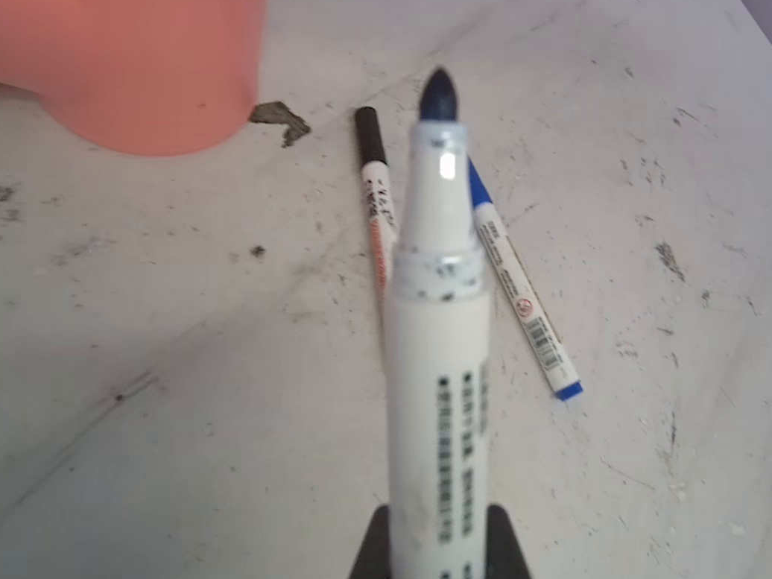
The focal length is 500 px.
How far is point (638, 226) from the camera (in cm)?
33.7
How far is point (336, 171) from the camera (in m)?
0.260
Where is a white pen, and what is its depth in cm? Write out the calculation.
Location: (438, 297)
Endpoints: (387, 387), (486, 387)
Span in pixels = 486 − 387 = 99 px
Physical span ≈ 1.2 cm
Depth = focal length × physical span ÷ span in pixels = 500 × 1.2 ÷ 99 = 6.1 cm
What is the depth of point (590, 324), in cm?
28.1
